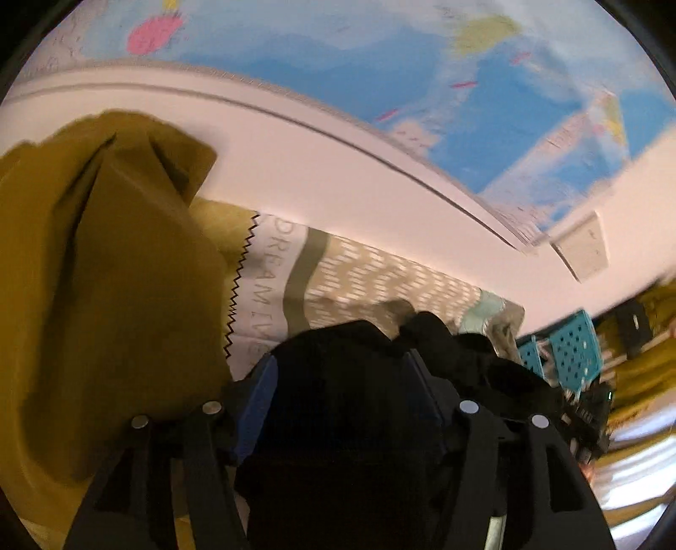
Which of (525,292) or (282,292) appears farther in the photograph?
(525,292)

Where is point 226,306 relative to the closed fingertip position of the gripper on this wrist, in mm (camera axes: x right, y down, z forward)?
(-93, -21, 71)

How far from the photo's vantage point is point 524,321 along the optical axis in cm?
56.4

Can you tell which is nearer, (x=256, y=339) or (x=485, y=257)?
(x=256, y=339)

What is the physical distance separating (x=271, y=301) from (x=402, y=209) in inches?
5.46

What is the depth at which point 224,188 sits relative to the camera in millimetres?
167

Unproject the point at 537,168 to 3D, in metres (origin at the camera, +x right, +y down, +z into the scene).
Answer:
(0.172, -0.105, 0.157)

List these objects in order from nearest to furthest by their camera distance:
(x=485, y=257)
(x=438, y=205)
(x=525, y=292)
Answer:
(x=438, y=205) < (x=485, y=257) < (x=525, y=292)

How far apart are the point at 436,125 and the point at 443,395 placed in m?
0.154

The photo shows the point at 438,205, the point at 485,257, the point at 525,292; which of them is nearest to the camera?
the point at 438,205

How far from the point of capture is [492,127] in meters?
0.131

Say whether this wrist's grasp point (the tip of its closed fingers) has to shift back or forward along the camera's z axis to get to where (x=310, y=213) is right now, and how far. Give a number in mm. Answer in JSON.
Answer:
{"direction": "forward", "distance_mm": 72}

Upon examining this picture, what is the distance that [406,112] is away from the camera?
126 mm

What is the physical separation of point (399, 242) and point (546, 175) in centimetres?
16.5

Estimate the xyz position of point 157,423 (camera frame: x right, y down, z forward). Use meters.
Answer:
(-0.060, 0.044, 0.062)

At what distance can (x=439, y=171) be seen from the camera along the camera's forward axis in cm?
16.9

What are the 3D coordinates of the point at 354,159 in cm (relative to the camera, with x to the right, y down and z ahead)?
(1.0, -8.7, 15.8)

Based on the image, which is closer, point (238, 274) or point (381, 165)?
point (381, 165)

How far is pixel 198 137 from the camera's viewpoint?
0.127m

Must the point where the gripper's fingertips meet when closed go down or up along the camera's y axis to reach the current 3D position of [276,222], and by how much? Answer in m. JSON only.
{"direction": "up", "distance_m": 0.090}

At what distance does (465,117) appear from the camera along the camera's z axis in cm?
12.6

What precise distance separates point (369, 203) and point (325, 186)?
0.129 feet

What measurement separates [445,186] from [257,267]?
0.167 m

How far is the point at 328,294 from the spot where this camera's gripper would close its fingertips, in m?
0.127

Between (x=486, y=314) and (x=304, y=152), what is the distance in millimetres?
405

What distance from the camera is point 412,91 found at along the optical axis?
112mm

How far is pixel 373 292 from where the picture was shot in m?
0.274
